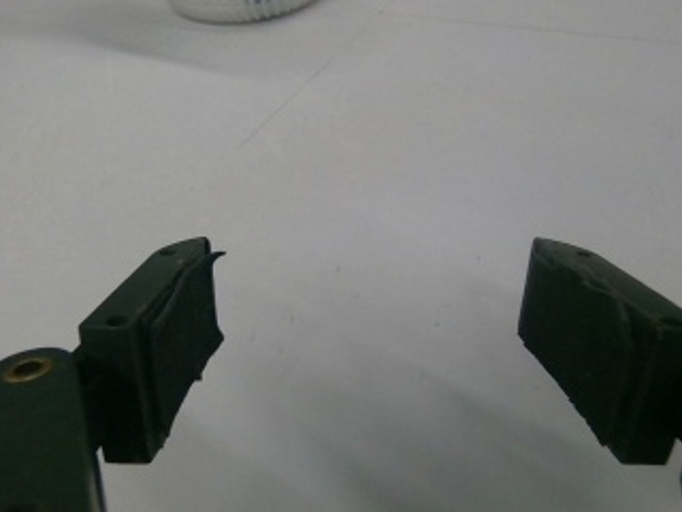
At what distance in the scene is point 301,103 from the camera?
21.9cm

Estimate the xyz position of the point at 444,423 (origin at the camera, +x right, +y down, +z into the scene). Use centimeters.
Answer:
(2.6, 4.2, 11.8)

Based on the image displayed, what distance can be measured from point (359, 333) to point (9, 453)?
0.096 m

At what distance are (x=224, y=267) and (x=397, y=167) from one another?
0.250 feet

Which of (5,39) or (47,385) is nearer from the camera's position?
(47,385)

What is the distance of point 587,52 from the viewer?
21.2 centimetres

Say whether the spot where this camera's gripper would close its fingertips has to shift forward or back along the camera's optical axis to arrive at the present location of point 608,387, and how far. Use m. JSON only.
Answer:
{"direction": "back", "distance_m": 0.037}

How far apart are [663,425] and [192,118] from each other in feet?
0.709

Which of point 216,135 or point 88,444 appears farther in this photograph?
point 216,135

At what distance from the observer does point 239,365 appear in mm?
136

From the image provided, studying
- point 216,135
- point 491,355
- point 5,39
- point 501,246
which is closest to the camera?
point 491,355

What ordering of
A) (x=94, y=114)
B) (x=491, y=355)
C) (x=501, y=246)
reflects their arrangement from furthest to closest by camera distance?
(x=94, y=114), (x=501, y=246), (x=491, y=355)

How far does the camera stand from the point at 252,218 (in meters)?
0.174

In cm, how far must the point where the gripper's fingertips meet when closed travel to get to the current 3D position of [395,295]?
3.3

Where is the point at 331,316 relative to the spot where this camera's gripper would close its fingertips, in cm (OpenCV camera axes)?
(-1.0, 1.2, 3.0)

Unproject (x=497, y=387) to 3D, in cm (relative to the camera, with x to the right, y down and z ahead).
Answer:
(4.1, 3.4, 12.2)

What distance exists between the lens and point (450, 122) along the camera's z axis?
194 millimetres

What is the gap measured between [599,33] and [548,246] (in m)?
0.183

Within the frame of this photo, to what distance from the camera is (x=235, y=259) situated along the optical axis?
6.39 inches

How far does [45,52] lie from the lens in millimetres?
302

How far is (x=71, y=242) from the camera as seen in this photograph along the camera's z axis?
180 millimetres

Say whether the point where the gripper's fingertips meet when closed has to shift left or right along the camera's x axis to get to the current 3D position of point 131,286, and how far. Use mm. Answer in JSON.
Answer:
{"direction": "left", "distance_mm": 42}

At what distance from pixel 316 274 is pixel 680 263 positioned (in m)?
0.109

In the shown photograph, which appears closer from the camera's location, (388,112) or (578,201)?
(578,201)

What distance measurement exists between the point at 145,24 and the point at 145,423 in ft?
1.037

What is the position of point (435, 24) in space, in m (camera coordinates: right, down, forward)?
(0.051, -0.125, 0.249)

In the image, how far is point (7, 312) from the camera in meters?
0.162
